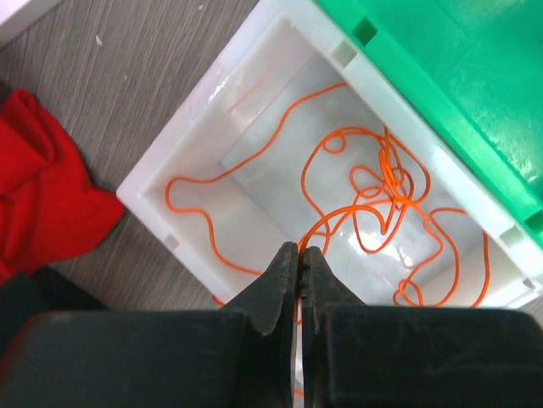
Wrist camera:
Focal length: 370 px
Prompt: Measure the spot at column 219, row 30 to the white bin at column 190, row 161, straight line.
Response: Estimated: 0.088 m.

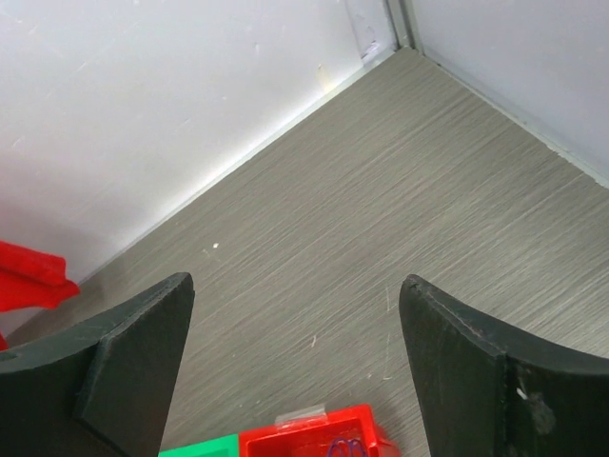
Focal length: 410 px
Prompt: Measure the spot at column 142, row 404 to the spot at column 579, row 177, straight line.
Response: Estimated: 0.456 m.

